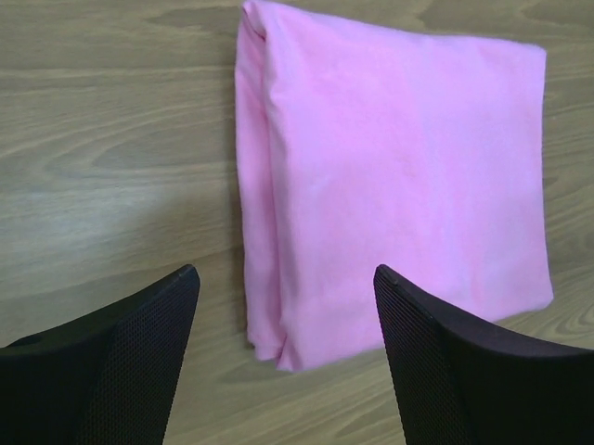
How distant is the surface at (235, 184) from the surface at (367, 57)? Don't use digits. Twelve centimetres
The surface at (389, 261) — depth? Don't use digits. Twenty-five centimetres
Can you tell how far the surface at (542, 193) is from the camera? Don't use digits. Thirty centimetres
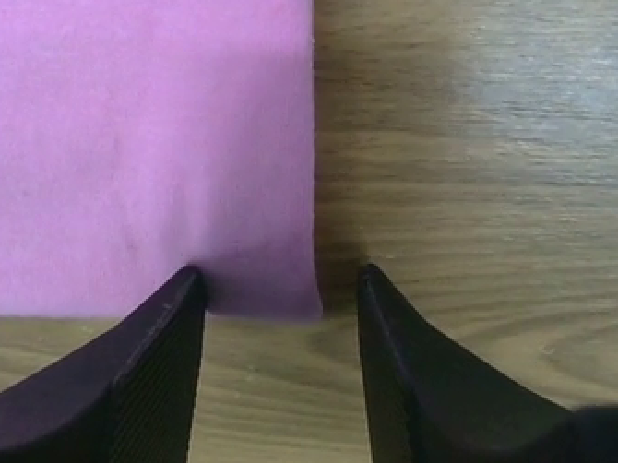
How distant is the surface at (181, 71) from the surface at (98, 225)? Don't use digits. Four centimetres
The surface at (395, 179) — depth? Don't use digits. Fourteen centimetres
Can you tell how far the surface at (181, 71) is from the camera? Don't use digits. Twelve centimetres
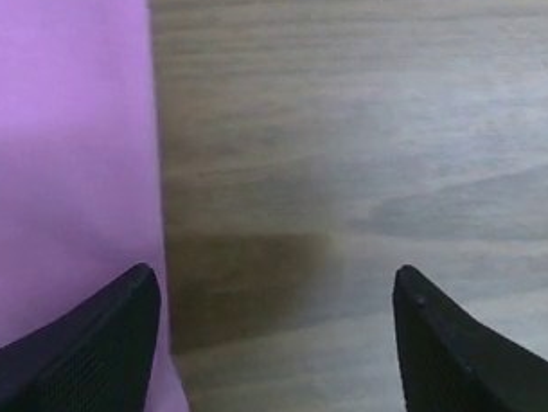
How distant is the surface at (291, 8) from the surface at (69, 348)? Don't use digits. Nine centimetres
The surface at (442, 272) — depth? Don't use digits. Seventeen centimetres
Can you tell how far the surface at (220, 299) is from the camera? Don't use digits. Sixteen centimetres
